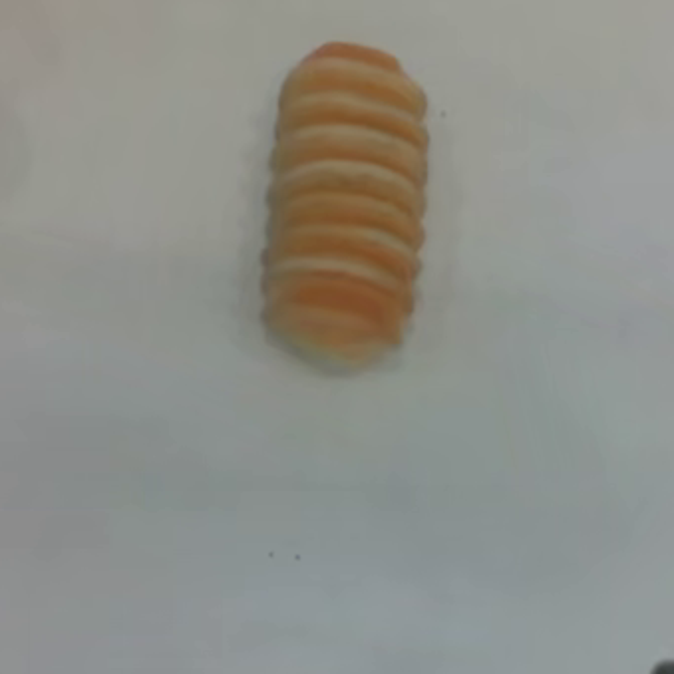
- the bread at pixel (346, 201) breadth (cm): 6.1
